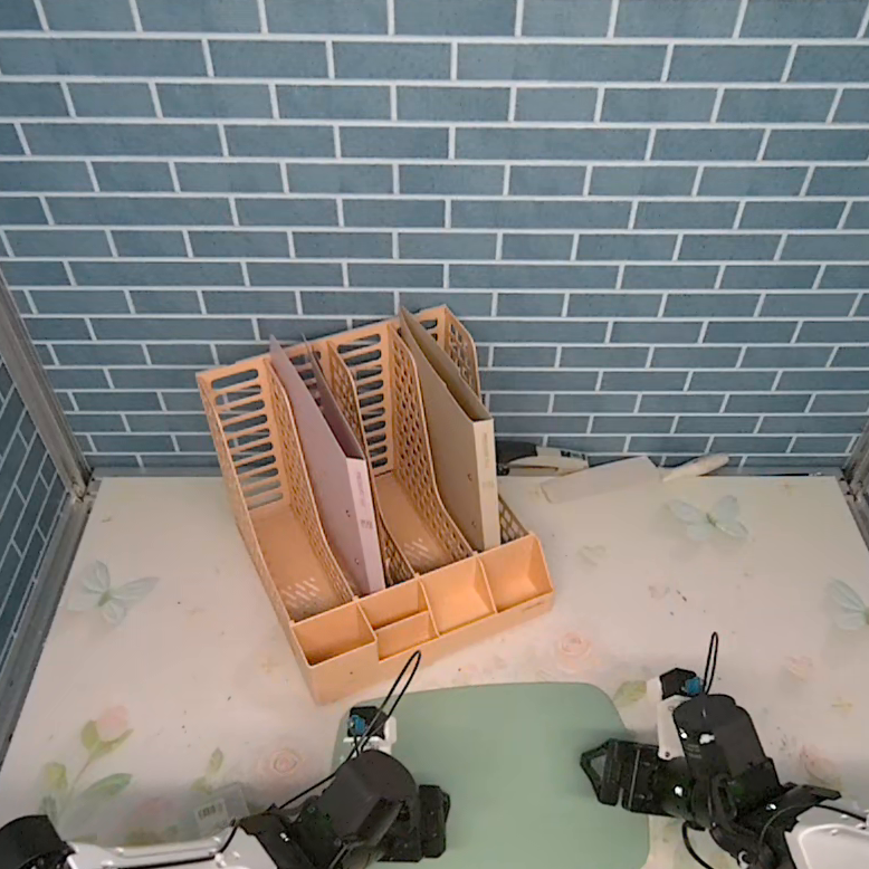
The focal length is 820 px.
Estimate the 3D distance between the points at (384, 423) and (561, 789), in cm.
53.7
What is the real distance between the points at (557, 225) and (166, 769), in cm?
77.7
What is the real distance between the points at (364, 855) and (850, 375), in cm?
90.9
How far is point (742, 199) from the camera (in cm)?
94.8
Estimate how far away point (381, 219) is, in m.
0.962
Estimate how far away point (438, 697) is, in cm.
99.7
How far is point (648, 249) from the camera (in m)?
0.993
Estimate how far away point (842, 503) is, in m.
1.217
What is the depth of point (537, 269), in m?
1.014
